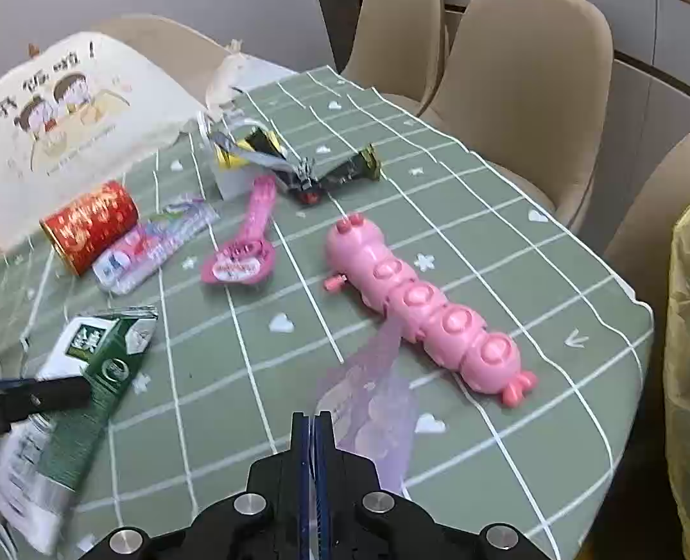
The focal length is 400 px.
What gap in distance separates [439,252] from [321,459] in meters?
0.19

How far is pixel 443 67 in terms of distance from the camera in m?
1.03

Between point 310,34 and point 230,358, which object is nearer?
point 230,358

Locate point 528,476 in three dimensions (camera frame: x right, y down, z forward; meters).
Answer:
(0.087, 0.087, 0.152)

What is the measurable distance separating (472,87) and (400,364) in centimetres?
84.9

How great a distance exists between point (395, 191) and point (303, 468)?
25.5 centimetres

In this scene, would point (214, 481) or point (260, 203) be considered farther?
point (260, 203)

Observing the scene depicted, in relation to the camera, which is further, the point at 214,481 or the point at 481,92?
the point at 481,92

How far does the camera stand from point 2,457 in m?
0.16

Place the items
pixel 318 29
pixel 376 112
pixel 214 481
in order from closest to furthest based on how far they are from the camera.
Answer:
pixel 214 481, pixel 376 112, pixel 318 29

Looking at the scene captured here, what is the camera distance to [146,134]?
18.86 inches

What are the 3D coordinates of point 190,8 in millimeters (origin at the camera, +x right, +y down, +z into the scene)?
(-685, -1336, 1469)

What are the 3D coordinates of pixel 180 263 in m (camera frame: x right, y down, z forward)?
(-0.130, -0.015, 0.297)

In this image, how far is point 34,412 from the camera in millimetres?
146

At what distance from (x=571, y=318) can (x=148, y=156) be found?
0.52 metres

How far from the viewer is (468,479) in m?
0.16

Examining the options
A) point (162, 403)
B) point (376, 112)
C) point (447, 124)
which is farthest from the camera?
point (447, 124)

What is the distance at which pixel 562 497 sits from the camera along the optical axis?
0.465 ft

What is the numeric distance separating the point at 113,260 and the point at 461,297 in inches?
10.94

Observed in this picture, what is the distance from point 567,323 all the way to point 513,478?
0.10 meters

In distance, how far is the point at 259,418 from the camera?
0.20 m

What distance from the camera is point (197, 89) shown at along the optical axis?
0.62 metres

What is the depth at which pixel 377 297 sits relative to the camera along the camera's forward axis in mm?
219
